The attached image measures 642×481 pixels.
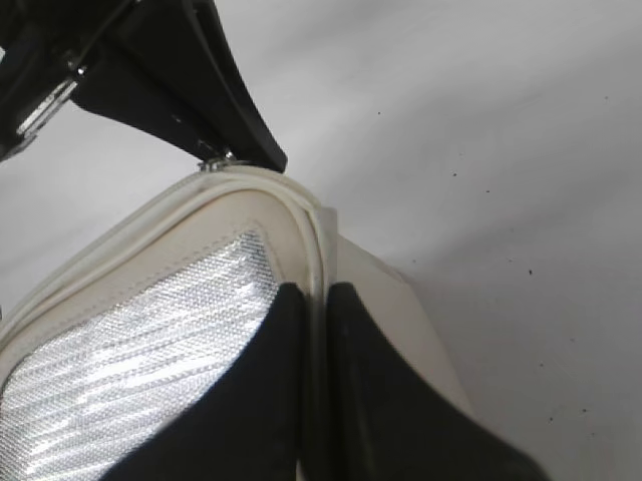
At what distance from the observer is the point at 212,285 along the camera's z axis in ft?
0.538

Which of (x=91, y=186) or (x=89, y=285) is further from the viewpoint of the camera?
(x=91, y=186)

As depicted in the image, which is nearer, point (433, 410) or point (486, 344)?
point (433, 410)

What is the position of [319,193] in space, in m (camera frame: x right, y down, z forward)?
(-0.002, -0.018, 0.310)

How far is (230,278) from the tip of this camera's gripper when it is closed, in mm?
51

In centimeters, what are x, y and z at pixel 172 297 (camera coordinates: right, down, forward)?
(-5.2, 2.6, 16.9)

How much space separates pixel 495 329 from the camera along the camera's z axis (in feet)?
0.802

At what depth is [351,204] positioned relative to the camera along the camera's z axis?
29.8 centimetres

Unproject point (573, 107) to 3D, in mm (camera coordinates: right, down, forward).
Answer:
(129, -59, 256)

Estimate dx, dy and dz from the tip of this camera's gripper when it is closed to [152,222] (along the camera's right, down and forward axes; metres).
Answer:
(-0.060, -0.025, 0.057)

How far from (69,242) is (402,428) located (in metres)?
0.401

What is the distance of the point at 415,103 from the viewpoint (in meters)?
0.297

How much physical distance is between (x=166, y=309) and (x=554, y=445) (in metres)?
0.179

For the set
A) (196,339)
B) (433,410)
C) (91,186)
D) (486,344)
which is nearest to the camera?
(433,410)

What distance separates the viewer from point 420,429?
6.4 centimetres

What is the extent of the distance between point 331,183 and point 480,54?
115 mm

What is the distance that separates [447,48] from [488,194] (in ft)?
0.317

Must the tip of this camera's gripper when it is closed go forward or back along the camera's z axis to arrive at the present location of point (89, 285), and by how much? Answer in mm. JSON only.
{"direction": "forward", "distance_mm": 62}

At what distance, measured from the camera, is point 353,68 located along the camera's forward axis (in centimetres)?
32.4

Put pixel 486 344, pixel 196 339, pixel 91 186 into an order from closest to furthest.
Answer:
pixel 196 339
pixel 486 344
pixel 91 186

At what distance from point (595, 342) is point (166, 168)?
0.302 meters

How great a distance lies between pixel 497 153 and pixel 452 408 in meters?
0.220

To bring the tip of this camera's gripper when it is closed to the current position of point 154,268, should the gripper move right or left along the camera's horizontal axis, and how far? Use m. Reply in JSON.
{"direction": "left", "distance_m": 0.058}

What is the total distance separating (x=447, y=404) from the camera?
72 millimetres

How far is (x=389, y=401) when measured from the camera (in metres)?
0.072

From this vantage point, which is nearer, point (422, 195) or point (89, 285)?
point (89, 285)

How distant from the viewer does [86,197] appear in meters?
0.407
